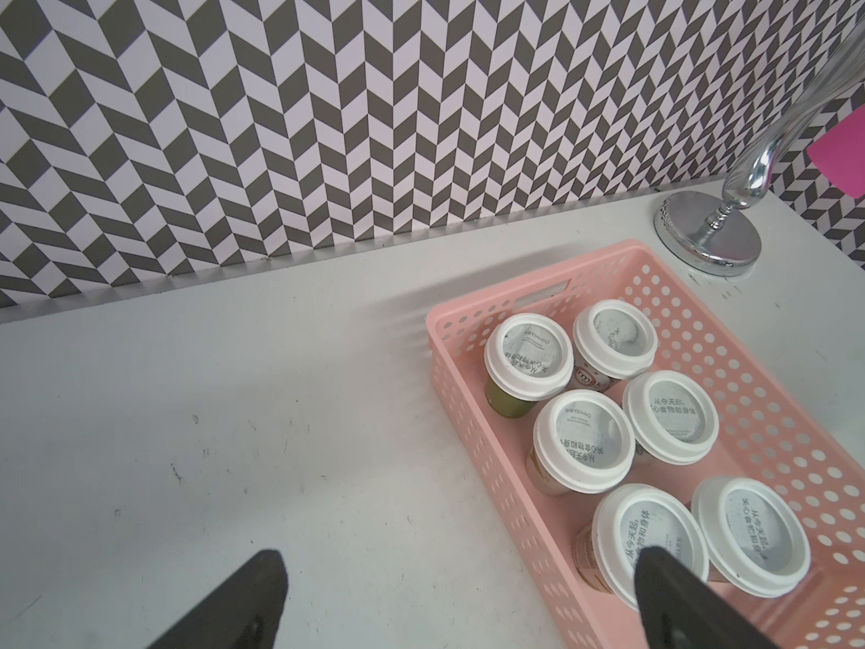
With respect to the gripper tips, the lateral displacement of the basket @ (540, 278) is 9.3 cm right.
In the pointing direction, the distance still to close between the jaws and the basket @ (540, 278) is 26.2 cm.
